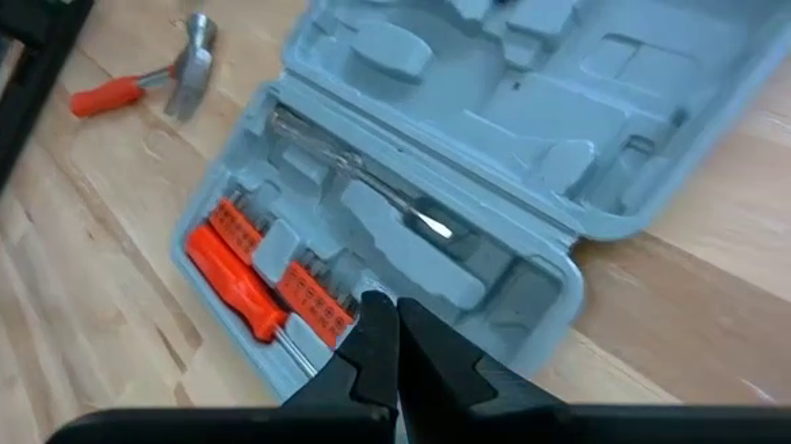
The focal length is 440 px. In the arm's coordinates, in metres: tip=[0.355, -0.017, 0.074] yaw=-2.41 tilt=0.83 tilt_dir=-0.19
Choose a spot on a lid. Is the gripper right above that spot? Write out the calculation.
Lid: at (572, 96)
Going straight down, the gripper lands at: (498, 337)
Offset right in the picture ≈ 0.038 m
Offset up in the picture ≈ 0.095 m
Picture right, in the arm's axes = (cos(yaw), sin(yaw)) = (cos(-2.41), sin(-2.41)) = (-0.744, -0.668)
Picture up, in the arm's axes = (-sin(yaw), cos(yaw)) = (0.668, -0.744)
Move = offset right * picture right + offset up * picture up = 0.038 * (-0.744, -0.668) + 0.095 * (0.668, -0.744) = (0.035, -0.096) m
New position = tip + move = (0.355, -0.017) + (0.035, -0.096) = (0.390, -0.113) m
Length of the move = sqrt(0.035^2 + (-0.096)^2) = 0.102 m
Lined up (within 0.02 m)? 0.102 >= 0.02, so no
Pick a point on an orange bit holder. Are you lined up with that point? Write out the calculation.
Orange bit holder: at (308, 298)
Going straight down, the gripper lands at: (498, 337)
Offset right in the picture ≈ -0.086 m
Offset up in the picture ≈ 0.021 m
Picture right, in the arm's axes = (cos(yaw), sin(yaw)) = (cos(-2.41), sin(-2.41)) = (-0.744, -0.668)
Picture up, in the arm's axes = (-sin(yaw), cos(yaw)) = (0.668, -0.744)
Move = offset right * picture right + offset up * picture up = -0.086 * (-0.744, -0.668) + 0.021 * (0.668, -0.744) = (0.078, 0.042) m
New position = tip + move = (0.355, -0.017) + (0.078, 0.042) = (0.433, 0.025) m
Length of the move = sqrt(0.078^2 + 0.042^2) = 0.089 m
Lined up (within 0.02 m)? 0.089 >= 0.02, so no
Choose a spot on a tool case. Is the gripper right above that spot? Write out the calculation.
Tool case: at (537, 113)
Going straight down, the gripper lands at: (498, 337)
Offset right in the picture ≈ 0.024 m
Offset up in the picture ≈ 0.091 m
Picture right, in the arm's axes = (cos(yaw), sin(yaw)) = (cos(-2.41), sin(-2.41)) = (-0.744, -0.668)
Picture up, in the arm's axes = (-sin(yaw), cos(yaw)) = (0.668, -0.744)
Move = offset right * picture right + offset up * picture up = 0.024 * (-0.744, -0.668) + 0.091 * (0.668, -0.744) = (0.043, -0.084) m
New position = tip + move = (0.355, -0.017) + (0.043, -0.084) = (0.398, -0.101) m
Length of the move = sqrt(0.043^2 + (-0.084)^2) = 0.094 m
Lined up (within 0.02 m)? 0.094 >= 0.02, so no
